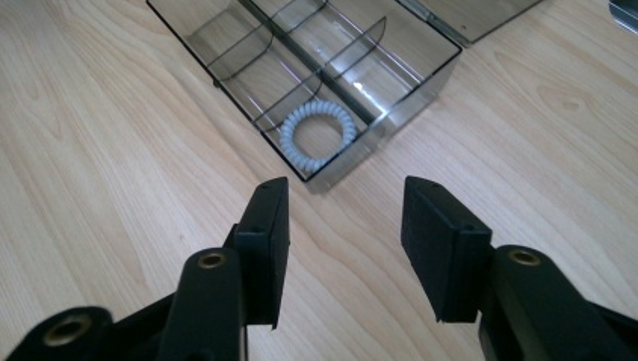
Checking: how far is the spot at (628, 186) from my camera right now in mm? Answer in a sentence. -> That's 203 mm.
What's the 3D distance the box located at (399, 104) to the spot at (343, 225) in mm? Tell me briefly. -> Roughly 84 mm in a straight line.
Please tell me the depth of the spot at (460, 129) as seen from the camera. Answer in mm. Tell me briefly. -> 226 mm from the camera.
